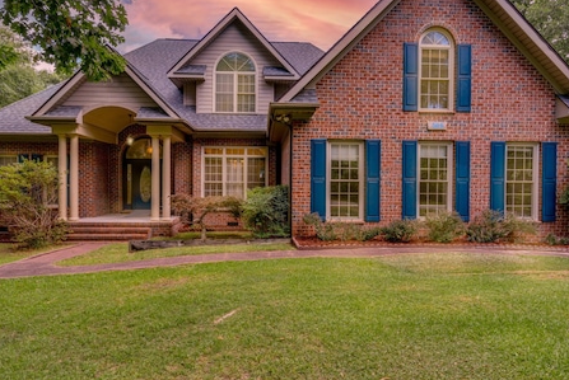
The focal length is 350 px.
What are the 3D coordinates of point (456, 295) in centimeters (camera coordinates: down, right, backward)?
(156, 253, -518)

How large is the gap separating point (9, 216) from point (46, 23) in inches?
307

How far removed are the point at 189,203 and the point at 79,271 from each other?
3.77 m

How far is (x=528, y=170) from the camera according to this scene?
33.7 ft

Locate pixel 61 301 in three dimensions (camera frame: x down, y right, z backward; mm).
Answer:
(1667, -3326, -5097)

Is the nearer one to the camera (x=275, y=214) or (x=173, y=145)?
(x=275, y=214)

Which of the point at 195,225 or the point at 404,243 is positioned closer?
the point at 404,243

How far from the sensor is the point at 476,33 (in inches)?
393

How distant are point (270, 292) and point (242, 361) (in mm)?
1914

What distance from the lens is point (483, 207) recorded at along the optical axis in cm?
998

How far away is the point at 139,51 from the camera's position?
16017 mm

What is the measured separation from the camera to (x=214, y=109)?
1302cm

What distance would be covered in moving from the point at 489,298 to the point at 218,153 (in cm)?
986

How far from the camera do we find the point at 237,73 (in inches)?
511

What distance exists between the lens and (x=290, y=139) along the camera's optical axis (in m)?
9.79

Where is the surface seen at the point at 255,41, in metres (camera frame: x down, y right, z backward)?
(-5.60, -1.12, -12.89)

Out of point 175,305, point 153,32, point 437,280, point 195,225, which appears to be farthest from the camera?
point 153,32

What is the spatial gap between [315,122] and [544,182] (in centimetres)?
682

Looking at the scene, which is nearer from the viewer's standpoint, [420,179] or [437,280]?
[437,280]

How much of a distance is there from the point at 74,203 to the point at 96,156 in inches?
84.8

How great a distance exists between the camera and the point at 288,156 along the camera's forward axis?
10486 millimetres

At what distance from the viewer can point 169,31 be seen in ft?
64.6

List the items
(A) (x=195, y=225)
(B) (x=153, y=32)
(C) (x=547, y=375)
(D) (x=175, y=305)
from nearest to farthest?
(C) (x=547, y=375), (D) (x=175, y=305), (A) (x=195, y=225), (B) (x=153, y=32)
